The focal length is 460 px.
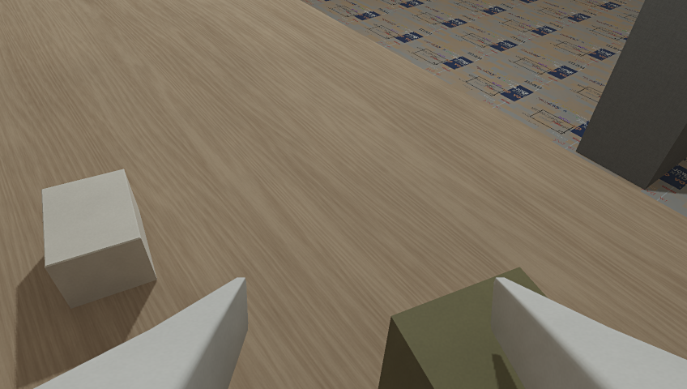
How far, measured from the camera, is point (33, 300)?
0.21m

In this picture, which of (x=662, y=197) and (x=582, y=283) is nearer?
(x=582, y=283)

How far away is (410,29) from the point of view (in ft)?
8.25

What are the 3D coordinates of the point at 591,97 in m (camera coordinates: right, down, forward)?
(1.091, -0.425, 2.031)

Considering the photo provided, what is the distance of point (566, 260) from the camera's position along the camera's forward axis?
0.774ft

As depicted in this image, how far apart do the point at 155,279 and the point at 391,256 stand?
0.375ft

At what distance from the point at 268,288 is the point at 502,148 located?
182mm

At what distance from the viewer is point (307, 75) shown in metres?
0.37

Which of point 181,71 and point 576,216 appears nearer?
point 576,216

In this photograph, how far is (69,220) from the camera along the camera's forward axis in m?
0.20

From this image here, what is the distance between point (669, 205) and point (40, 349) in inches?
70.58

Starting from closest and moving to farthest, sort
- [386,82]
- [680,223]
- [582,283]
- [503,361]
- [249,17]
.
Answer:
[503,361] < [582,283] < [680,223] < [386,82] < [249,17]

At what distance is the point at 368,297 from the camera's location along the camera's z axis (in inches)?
8.49

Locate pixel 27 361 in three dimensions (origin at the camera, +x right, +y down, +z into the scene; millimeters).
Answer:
(-128, 67, 187)

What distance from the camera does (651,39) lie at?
1.38 m

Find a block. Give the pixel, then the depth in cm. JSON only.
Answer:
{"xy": [95, 238], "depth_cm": 19.8}

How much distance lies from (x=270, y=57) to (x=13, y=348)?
28.1cm

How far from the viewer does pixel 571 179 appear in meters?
0.28
